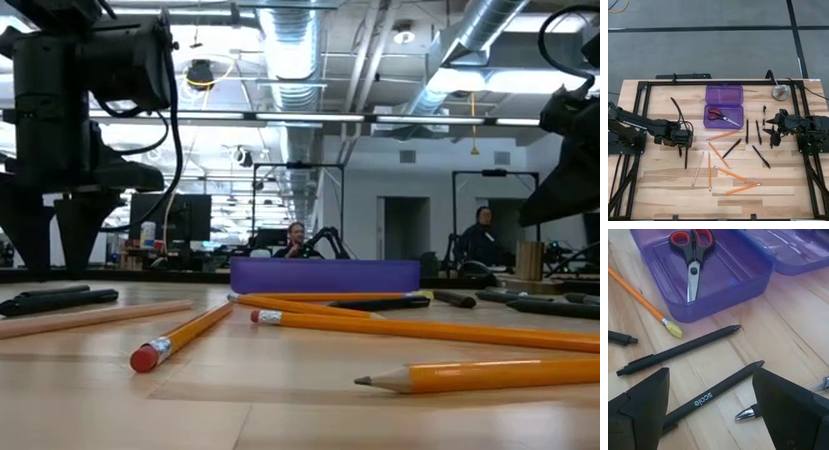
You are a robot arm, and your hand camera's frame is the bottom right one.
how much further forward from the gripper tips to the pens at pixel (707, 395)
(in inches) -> 2.4 inches.
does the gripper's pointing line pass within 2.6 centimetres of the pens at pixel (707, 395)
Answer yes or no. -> No.
